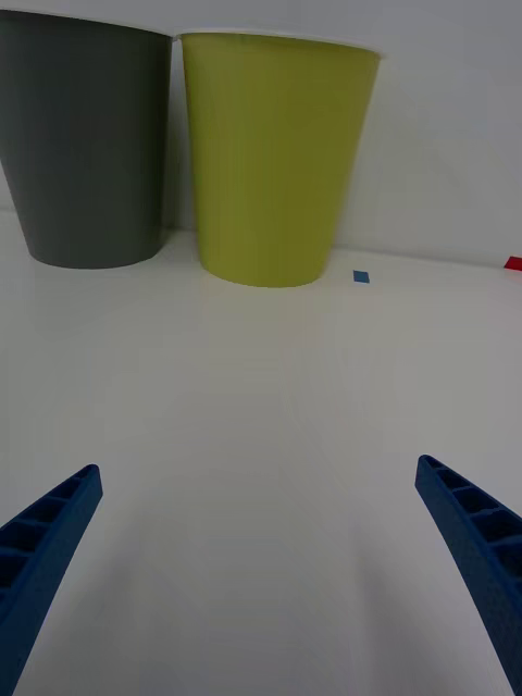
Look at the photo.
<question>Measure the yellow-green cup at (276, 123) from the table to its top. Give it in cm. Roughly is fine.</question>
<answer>22 cm</answer>
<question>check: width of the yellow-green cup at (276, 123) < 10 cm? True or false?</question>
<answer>false</answer>
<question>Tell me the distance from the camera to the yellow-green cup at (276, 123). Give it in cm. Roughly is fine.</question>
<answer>38 cm</answer>
